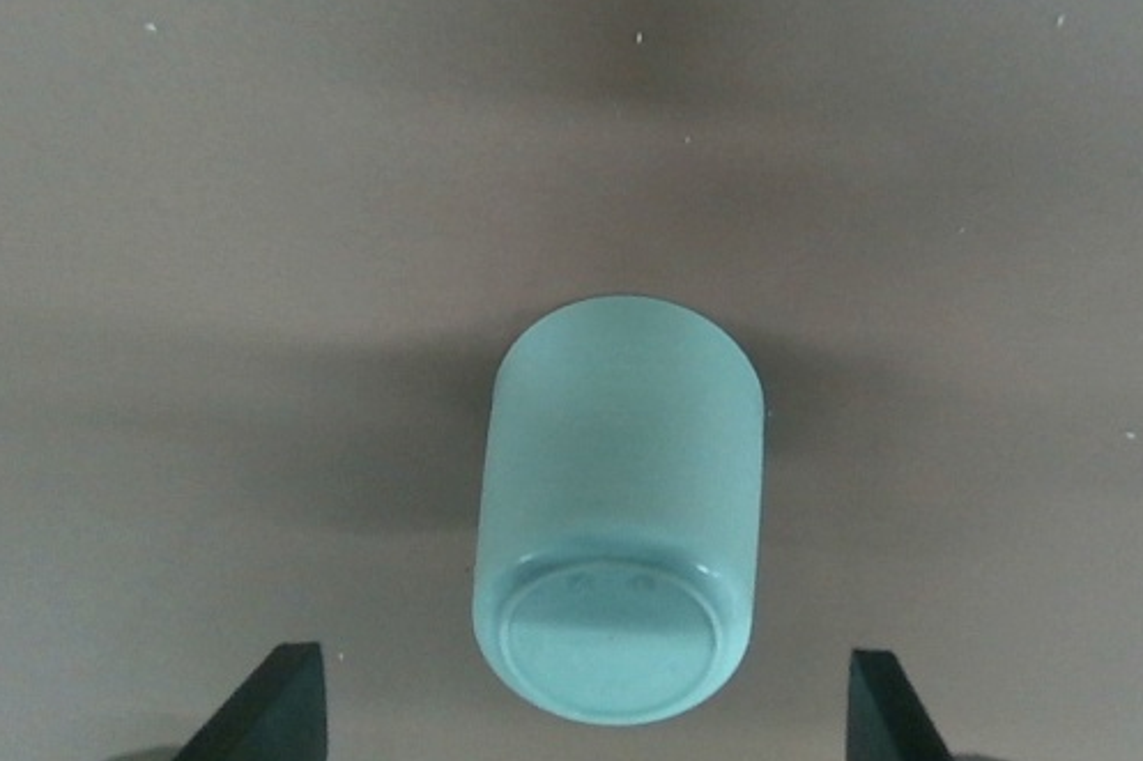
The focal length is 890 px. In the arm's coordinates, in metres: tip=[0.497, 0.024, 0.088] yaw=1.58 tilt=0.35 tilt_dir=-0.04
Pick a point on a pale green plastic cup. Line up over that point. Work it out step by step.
Pale green plastic cup: at (619, 504)
Going straight down, the gripper lands at: (600, 615)
Error right in the image ≈ 0.004 m
Error up in the image ≈ 0.021 m
Image right, in the arm's axes = (cos(yaw), sin(yaw)) = (cos(1.58), sin(1.58)) = (-0.009, 1.000)
Image up, in the arm's axes = (-sin(yaw), cos(yaw)) = (-1.000, -0.009)
Move = error right · image right + error up · image up = 0.004 · (-0.009, 1.000) + 0.021 · (-1.000, -0.009) = (-0.021, 0.004) m
New position = tip + move = (0.497, 0.024) + (-0.021, 0.004) = (0.476, 0.028) m
Distance to move = √((-0.021)² + 0.004²) = 0.021 m
Already lined up (within 0.02 m)? 0.021 ≥ 0.02, so no
